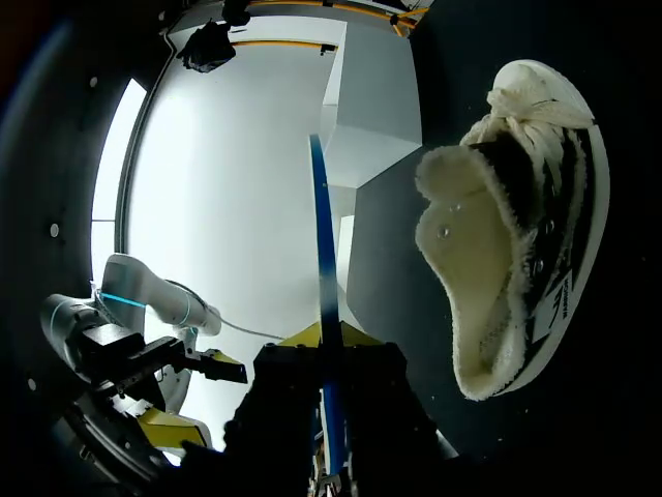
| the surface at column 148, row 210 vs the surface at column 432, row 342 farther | the surface at column 148, row 210 |
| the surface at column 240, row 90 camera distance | 1215 mm |
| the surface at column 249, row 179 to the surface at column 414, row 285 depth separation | 1015 mm |
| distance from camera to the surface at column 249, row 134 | 1289 mm |
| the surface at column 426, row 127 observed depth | 282 mm |
